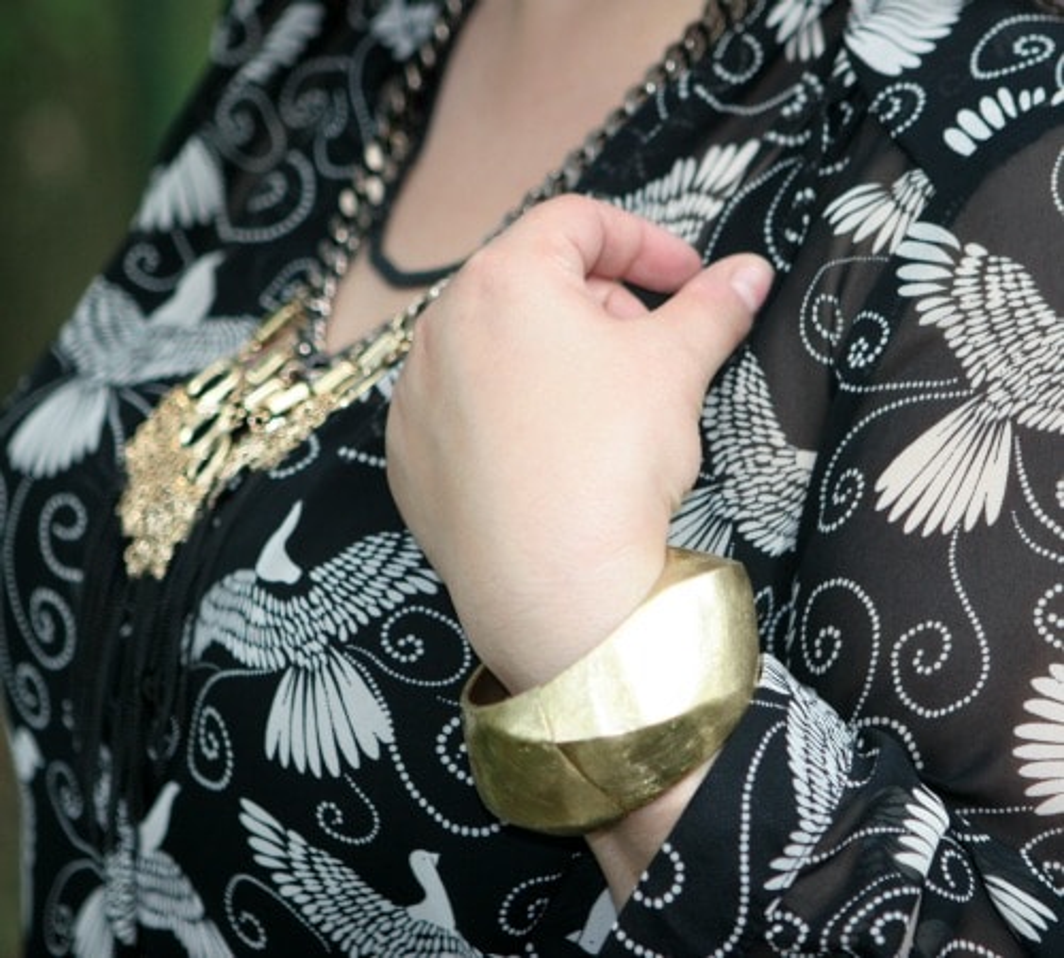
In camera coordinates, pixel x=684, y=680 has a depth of 61.4 cm.
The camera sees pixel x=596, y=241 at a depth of 68.0 cm.
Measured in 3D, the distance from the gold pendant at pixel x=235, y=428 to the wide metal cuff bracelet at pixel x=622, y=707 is 21.8 cm.
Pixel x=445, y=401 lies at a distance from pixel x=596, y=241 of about 6.1 cm.
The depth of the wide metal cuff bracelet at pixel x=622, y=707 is 61.0 cm.
